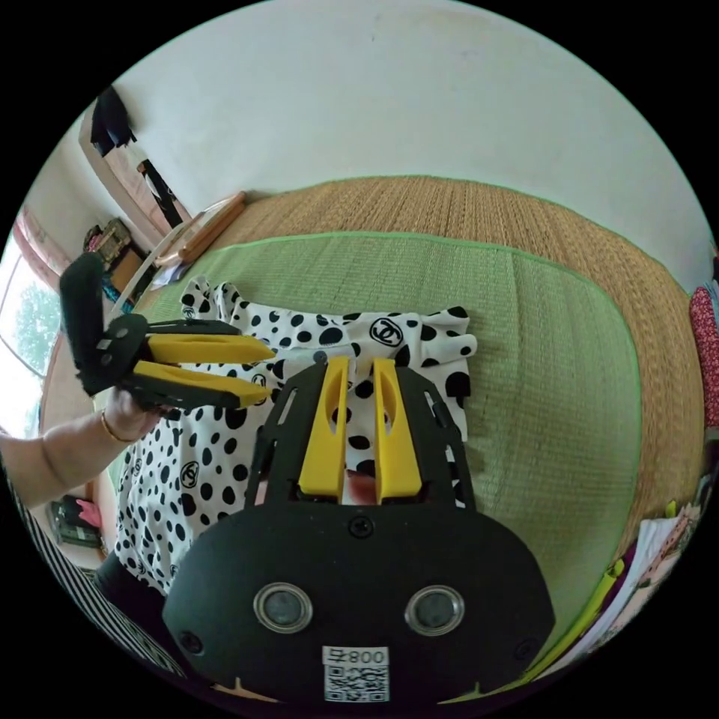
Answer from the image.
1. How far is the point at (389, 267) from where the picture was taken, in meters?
0.271 meters.
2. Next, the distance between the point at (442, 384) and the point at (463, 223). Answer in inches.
11.5 inches.
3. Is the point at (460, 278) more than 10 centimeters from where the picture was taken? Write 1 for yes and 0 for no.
1
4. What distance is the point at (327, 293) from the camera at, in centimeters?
27.7 centimeters.
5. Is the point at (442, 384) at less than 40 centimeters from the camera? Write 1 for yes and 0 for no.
1
